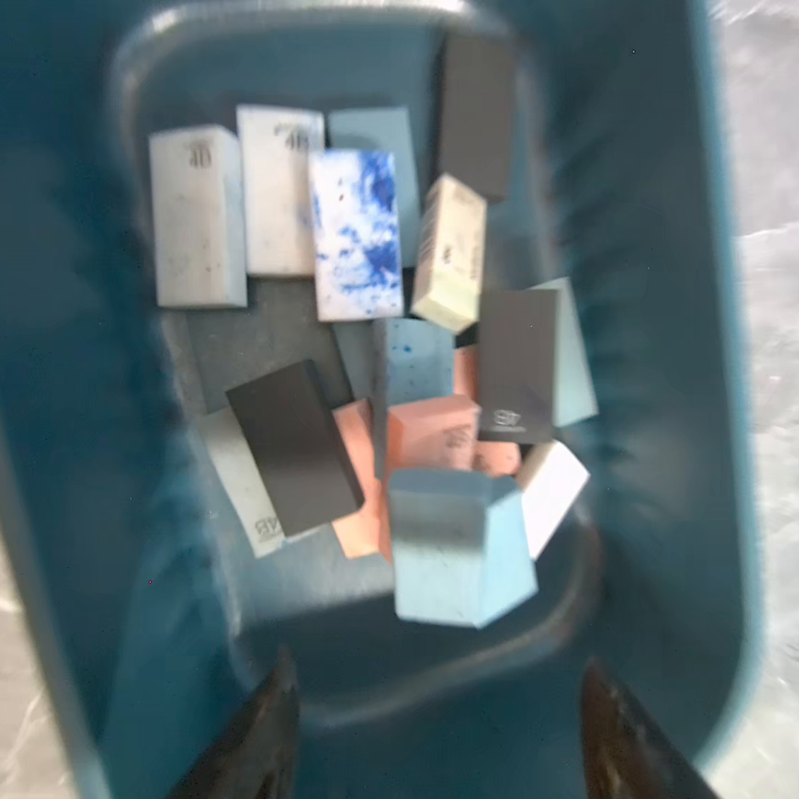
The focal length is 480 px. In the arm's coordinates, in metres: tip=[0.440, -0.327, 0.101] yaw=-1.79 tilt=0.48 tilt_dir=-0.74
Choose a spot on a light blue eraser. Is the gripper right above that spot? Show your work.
Light blue eraser: pixel (460, 546)
Spot straight below the gripper: (410, 604)
Gap right in the image ≈ 0.011 m
Gap up in the image ≈ 0.018 m
Image right, in the arm's axes = (cos(yaw), sin(yaw)) = (cos(-1.79), sin(-1.79)) = (-0.217, -0.976)
Image up, in the arm's axes = (-sin(yaw), cos(yaw)) = (0.976, -0.217)
Move = gap right × image right + gap up × image up = 0.011 × (-0.217, -0.976) + 0.018 × (0.976, -0.217) = (0.015, -0.015) m
New position = tip + move = (0.440, -0.327) + (0.015, -0.015) = (0.455, -0.342) m
Length of the move = √(0.015² + (-0.015)²) = 0.021 m
Lined up (within 0.02 m)? 0.021 ≥ 0.02, so no
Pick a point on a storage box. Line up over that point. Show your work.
Storage box: pixel (36, 369)
Spot straight below the gripper: (410, 604)
Gap right in the image ≈ -0.079 m
Gap up in the image ≈ 0.059 m
Image right, in the arm's axes = (cos(yaw), sin(yaw)) = (cos(-1.79), sin(-1.79)) = (-0.217, -0.976)
Image up, in the arm's axes = (-sin(yaw), cos(yaw)) = (0.976, -0.217)
Move = gap right × image right + gap up × image up = -0.079 × (-0.217, -0.976) + 0.059 × (0.976, -0.217) = (0.075, 0.064) m
New position = tip + move = (0.440, -0.327) + (0.075, 0.064) = (0.515, -0.263) m
Length of the move = √(0.075² + 0.064²) = 0.099 m
Lined up already (within 0.02 m)? 0.099 ≥ 0.02, so no
